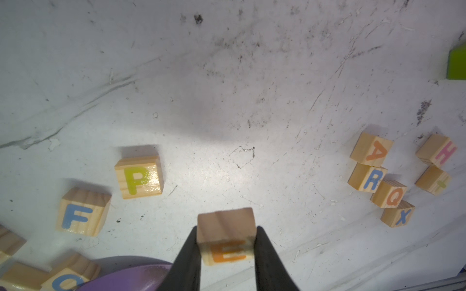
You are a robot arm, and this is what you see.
Let's figure out how wide the block at pixel (227,230) is. (in inches) Just the number. Answer: 1.2
Which is farther from the spot the photo was taken from, the cube at pixel (372,147) or the block at pixel (227,230)? Answer: cube
